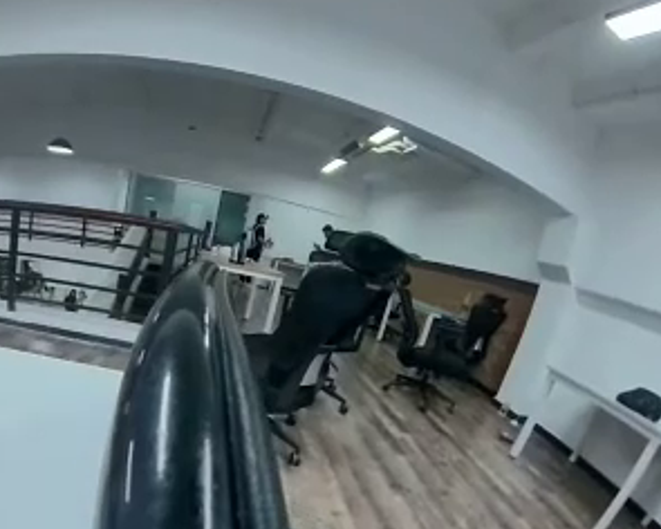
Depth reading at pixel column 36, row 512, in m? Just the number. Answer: 0.14
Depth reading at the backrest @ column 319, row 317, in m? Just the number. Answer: 1.28
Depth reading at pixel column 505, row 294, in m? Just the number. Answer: 4.33
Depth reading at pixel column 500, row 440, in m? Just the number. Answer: 2.78
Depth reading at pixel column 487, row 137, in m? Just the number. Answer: 3.09
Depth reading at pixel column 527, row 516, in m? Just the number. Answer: 1.66
